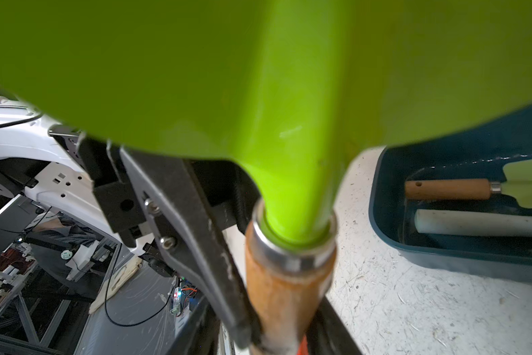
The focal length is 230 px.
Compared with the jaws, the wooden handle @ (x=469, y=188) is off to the right.
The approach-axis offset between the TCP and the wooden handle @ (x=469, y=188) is 158mm.
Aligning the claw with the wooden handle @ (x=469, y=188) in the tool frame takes 233mm to the right and 34mm down.
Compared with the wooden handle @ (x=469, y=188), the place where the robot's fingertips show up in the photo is lower.
